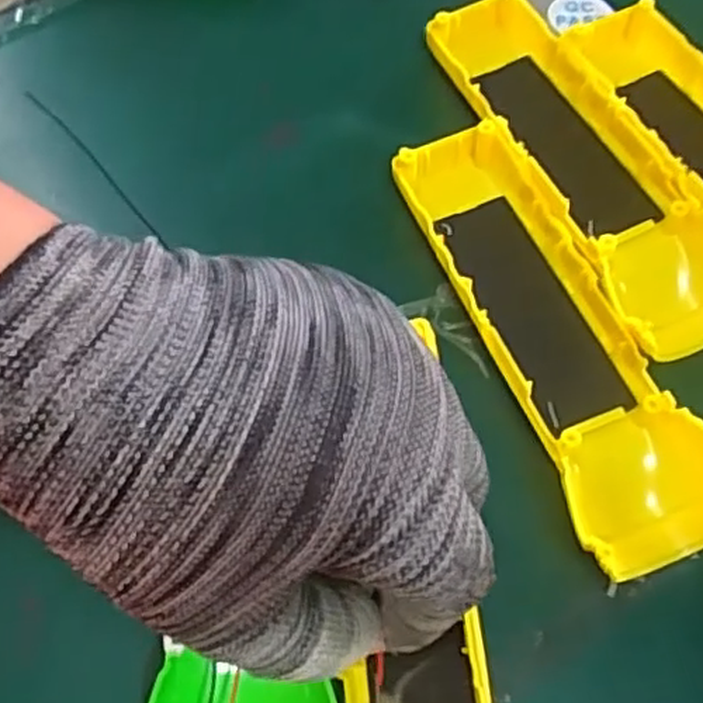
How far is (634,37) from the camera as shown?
32.6 centimetres

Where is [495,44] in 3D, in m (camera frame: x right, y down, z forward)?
(0.058, -0.125, 0.326)

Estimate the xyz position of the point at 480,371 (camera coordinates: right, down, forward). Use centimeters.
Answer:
(4.5, 0.7, 28.2)

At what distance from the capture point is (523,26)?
12.69 inches

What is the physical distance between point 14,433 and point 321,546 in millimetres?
63

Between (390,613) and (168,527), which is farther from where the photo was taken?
(390,613)

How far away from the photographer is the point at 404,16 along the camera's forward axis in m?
0.354

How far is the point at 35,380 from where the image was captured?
154 mm

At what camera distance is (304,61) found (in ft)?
1.189

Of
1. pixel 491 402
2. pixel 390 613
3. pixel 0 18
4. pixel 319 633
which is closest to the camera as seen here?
pixel 319 633

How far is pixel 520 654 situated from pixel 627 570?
0.040m

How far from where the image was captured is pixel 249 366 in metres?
0.159

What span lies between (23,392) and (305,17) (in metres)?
0.268

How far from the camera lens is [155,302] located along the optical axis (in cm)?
16.7

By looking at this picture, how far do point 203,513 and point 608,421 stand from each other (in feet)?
0.507

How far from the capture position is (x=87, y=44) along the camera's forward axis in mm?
359

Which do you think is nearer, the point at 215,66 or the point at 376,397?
the point at 376,397

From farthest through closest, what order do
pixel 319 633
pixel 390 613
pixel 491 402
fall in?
1. pixel 491 402
2. pixel 390 613
3. pixel 319 633

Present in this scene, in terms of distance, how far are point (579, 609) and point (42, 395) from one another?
174 mm

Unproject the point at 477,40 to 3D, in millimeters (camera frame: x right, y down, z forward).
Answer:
(51, -126, 326)

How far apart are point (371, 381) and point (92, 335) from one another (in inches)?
2.23

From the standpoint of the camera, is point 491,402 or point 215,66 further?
point 215,66

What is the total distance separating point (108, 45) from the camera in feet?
1.190
